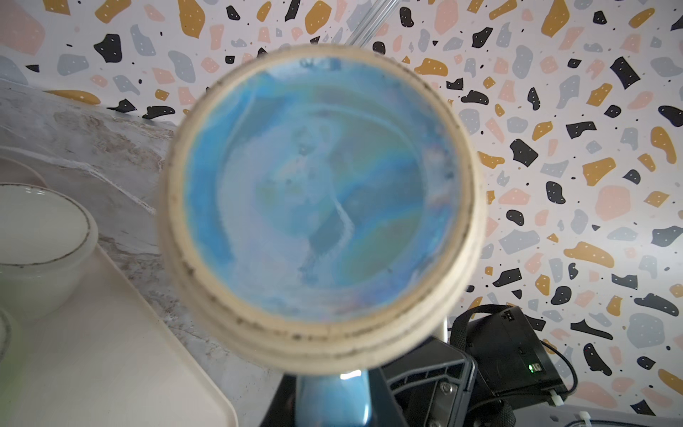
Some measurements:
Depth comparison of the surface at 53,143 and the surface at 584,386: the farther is the surface at 584,386.
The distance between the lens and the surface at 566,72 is 18.6 inches.
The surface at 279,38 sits 19.5 inches from the camera.
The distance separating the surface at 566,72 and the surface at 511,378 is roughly 22.6 inches.
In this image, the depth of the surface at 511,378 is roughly 7.6 inches.
